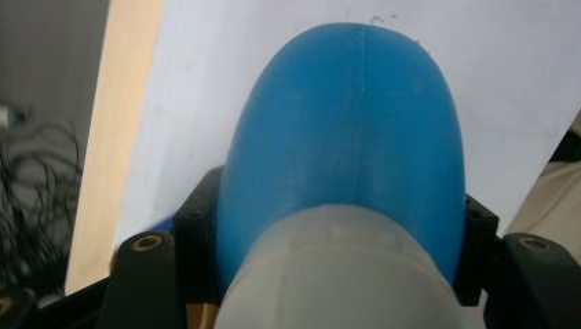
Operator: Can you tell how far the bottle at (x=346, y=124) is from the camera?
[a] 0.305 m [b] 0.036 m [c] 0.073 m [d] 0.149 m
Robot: c
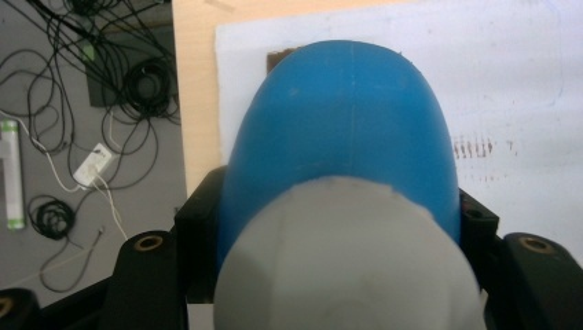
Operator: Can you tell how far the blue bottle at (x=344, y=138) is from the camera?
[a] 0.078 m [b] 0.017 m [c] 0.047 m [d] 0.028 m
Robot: a
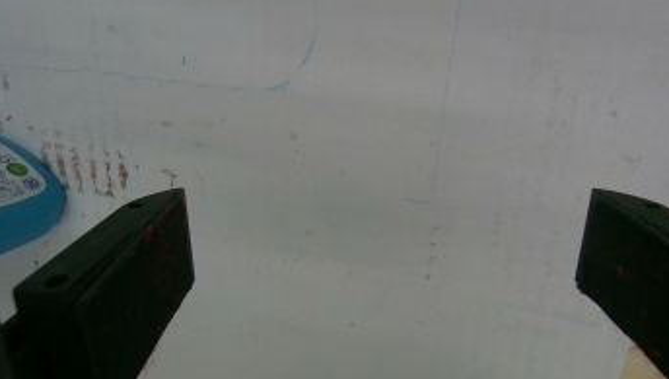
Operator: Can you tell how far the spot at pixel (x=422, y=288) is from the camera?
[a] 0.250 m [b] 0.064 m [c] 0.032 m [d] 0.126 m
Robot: a
